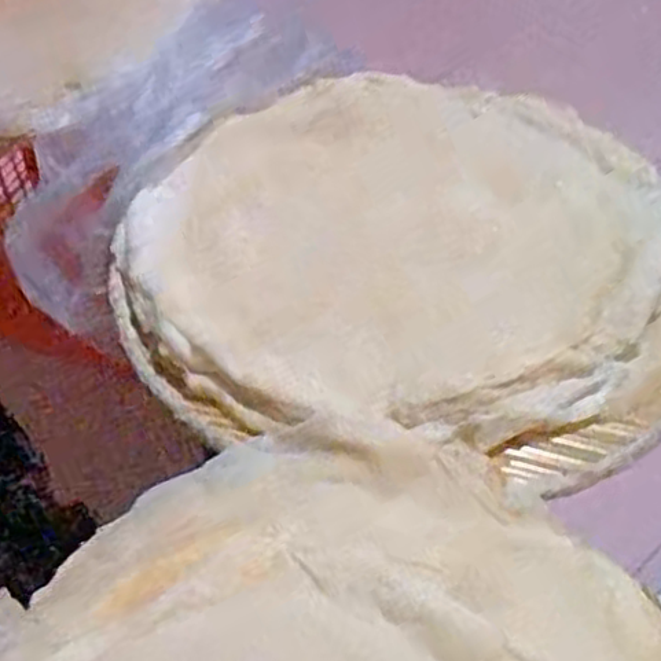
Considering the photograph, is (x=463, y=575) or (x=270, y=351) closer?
(x=463, y=575)

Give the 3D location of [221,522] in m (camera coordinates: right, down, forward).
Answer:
(-0.074, 0.131, 0.601)

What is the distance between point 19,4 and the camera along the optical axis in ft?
3.154

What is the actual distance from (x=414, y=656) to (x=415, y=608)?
34mm

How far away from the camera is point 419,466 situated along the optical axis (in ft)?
2.102

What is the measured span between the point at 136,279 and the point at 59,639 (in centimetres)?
33.2

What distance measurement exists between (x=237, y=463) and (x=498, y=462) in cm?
19.3

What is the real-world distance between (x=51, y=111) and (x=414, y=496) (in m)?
0.543

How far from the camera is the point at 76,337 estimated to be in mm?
894

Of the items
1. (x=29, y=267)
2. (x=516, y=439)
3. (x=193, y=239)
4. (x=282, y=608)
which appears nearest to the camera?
(x=282, y=608)

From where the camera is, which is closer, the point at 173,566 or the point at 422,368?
the point at 173,566

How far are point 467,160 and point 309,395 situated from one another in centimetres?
33.4

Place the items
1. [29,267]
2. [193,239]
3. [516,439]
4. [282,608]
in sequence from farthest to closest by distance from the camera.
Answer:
1. [29,267]
2. [193,239]
3. [516,439]
4. [282,608]

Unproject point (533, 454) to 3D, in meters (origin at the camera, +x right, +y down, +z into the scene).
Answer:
(0.153, 0.093, 0.664)

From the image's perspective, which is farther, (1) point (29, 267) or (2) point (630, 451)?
(1) point (29, 267)

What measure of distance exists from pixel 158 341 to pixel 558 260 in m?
0.350

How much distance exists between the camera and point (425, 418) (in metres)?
0.669

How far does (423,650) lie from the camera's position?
21.16 inches

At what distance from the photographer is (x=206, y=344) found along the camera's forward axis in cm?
71.0

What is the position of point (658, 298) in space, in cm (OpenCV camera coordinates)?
(27.0, -2.6, 73.3)

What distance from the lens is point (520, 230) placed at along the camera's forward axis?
0.821 metres

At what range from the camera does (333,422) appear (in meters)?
0.671

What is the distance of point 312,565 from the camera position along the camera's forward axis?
0.579 metres
